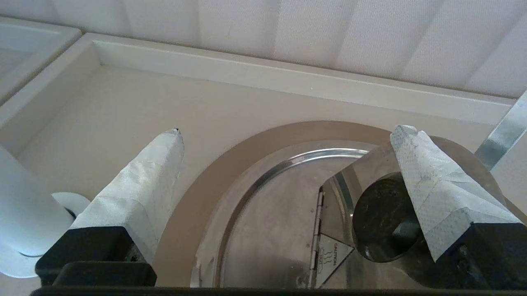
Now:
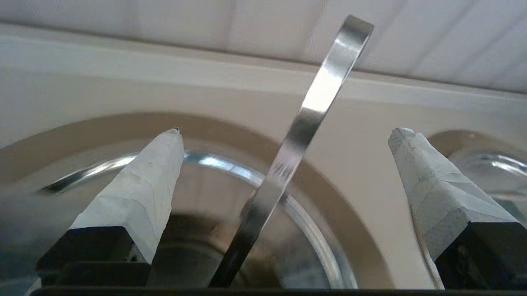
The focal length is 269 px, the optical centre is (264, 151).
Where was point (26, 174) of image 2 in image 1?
[279, 136]
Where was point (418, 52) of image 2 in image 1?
out of view
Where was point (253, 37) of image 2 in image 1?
[441, 49]
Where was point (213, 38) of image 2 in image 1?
[403, 50]
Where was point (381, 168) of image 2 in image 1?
out of view
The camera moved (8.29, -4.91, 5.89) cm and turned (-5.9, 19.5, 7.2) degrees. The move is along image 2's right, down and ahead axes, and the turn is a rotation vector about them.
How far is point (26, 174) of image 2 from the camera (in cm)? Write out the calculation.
Match in image 1: (279, 136)
Lens distortion: small
Corrected for the turn = (279, 136) rotated by (5.9, -19.5, -7.2) degrees = (181, 111)
Disparity in x = 181 − 26 = 155 px
Pixels from centre = 181 − 264 = -83 px
Depth = (focal length × move right − pixels from centre × move ahead) / disparity = (269 × 8.29 − (-83) × 5.89) / 155 = (2230.01 − (-488.87)) / 155 = 2718.88 / 155 = 17.5 cm
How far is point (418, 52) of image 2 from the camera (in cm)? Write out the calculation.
Match in image 1: out of view, so can't triangulate
Depth ≈ 32.6 cm
